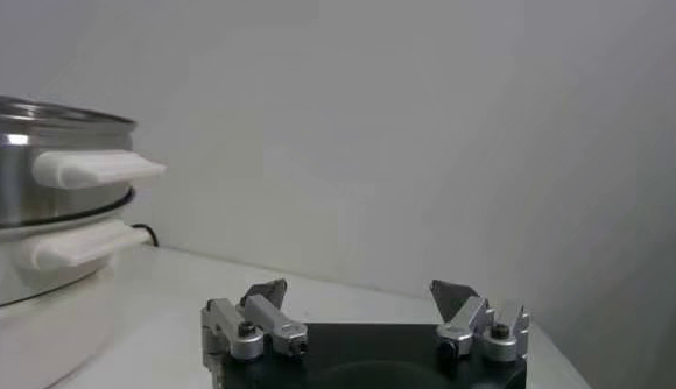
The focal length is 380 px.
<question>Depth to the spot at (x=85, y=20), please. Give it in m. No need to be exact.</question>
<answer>about 0.63 meters</answer>
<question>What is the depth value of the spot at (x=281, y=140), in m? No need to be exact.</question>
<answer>about 0.61 meters</answer>
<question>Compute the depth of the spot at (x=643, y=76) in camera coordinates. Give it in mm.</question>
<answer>about 519 millimeters</answer>
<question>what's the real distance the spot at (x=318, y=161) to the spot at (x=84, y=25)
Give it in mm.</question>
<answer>about 448 millimeters</answer>
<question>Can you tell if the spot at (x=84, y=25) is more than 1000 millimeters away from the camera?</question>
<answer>no</answer>
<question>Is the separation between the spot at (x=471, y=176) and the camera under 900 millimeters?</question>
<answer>yes</answer>
